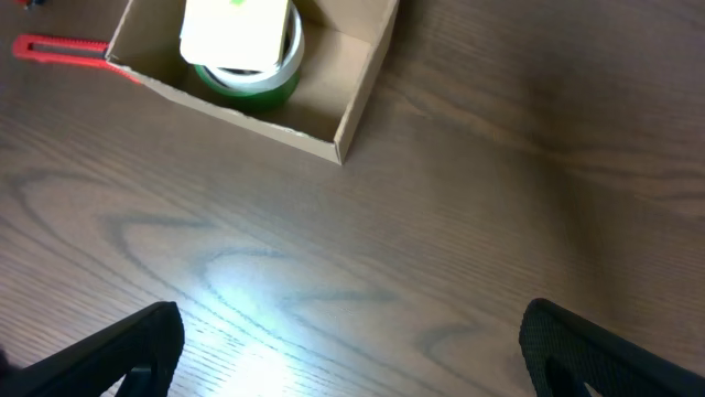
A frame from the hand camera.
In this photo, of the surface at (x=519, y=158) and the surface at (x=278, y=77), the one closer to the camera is the surface at (x=278, y=77).
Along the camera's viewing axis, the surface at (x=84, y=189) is 0.360 meters out.
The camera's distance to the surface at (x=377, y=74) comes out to 0.353 meters.
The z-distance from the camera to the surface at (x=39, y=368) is 0.060 meters.
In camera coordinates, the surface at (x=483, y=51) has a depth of 0.367 meters.
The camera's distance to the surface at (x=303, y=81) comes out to 0.364 meters.
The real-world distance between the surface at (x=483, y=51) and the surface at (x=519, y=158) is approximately 0.117 meters.
